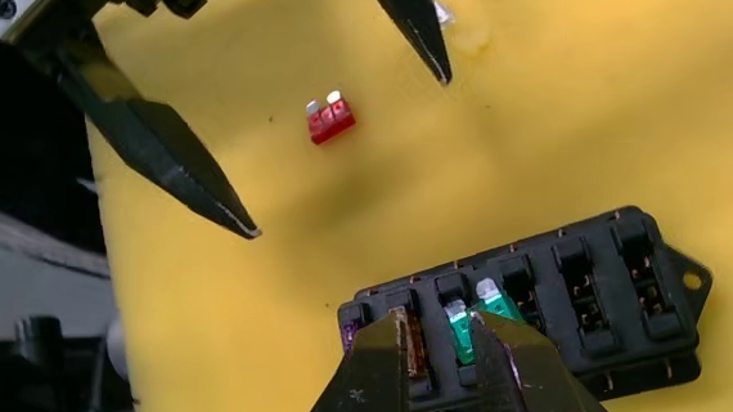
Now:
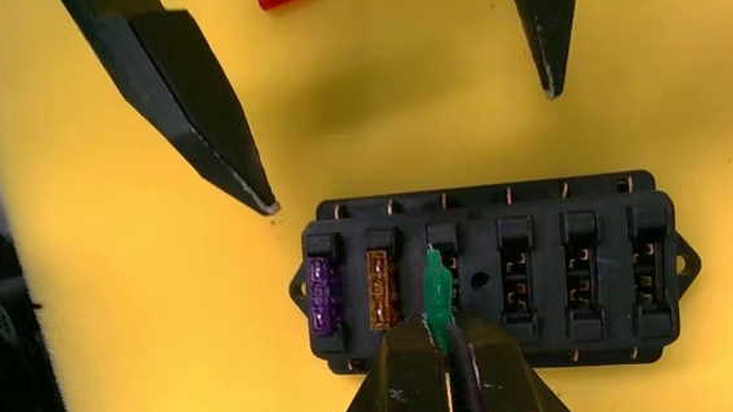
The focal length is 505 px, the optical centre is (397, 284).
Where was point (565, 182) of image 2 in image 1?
[560, 228]
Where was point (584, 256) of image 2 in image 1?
[586, 282]
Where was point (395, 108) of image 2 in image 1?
[418, 197]
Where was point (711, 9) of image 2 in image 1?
[673, 75]
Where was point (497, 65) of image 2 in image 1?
[498, 150]
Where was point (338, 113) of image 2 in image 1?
[373, 209]
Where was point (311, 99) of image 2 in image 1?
[352, 201]
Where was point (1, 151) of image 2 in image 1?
[125, 276]
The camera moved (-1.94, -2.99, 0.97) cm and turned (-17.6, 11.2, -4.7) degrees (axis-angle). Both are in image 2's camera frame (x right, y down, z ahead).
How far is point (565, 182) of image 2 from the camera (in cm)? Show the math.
In image 1: (560, 228)
Lens distortion: small
With the camera's turn undone = (560, 228) rotated by (17.6, -11.2, 4.7) degrees = (475, 77)
Disparity in y = 77 - 182 = -105 px
Pixels from centre = 77 - 284 = -207 px
Depth = (focal length * move down - pixels from centre * move ahead) / disparity = (505 * (-2.99) - (-207) * 0.97) / (-105) = (-1509.95 - (-200.79)) / (-105) = -1309.16 / (-105) = 12.5 cm
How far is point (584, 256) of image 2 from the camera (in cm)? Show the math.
In image 1: (586, 282)
Lens distortion: small
With the camera's turn undone = (586, 282) rotated by (17.6, -11.2, 4.7) degrees = (491, 137)
Disparity in y = 137 - 256 = -119 px
Pixels from centre = 137 - 284 = -147 px
Depth = (focal length * move down - pixels from centre * move ahead) / disparity = (505 * (-2.99) - (-147) * 0.97) / (-119) = (-1509.95 - (-142.59)) / (-119) = -1367.36 / (-119) = 11.5 cm
